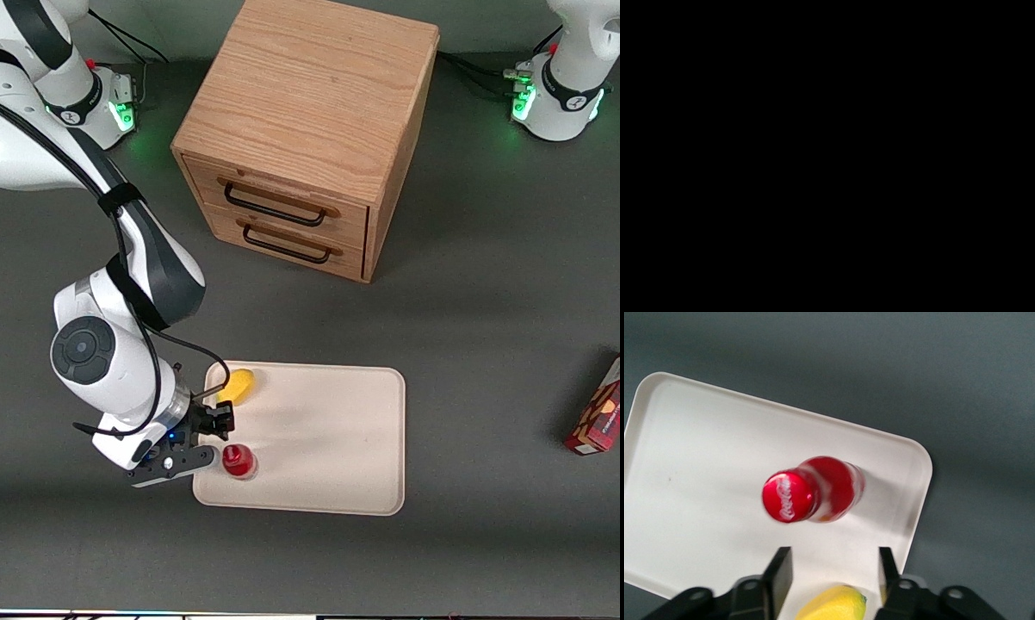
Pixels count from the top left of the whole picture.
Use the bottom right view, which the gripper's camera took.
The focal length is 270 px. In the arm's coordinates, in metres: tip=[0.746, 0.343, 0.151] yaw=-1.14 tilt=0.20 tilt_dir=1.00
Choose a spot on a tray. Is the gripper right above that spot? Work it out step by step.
Tray: at (696, 473)
Spot straight below the gripper: (856, 518)
Gap right in the image ≈ -0.201 m
Gap up in the image ≈ 0.056 m
Image right, in the arm's axes = (cos(yaw), sin(yaw)) = (cos(-1.14), sin(-1.14)) = (0.418, -0.909)
Image up, in the arm's axes = (-sin(yaw), cos(yaw)) = (0.909, 0.418)
Move = gap right * image right + gap up * image up = -0.201 * (0.418, -0.909) + 0.056 * (0.909, 0.418) = (-0.033, 0.206) m
New position = tip + move = (0.746, 0.343) + (-0.033, 0.206) = (0.713, 0.549) m
Length of the move = sqrt((-0.033)^2 + 0.206^2) = 0.209 m
Lined up (within 0.02 m)? 0.209 >= 0.02, so no
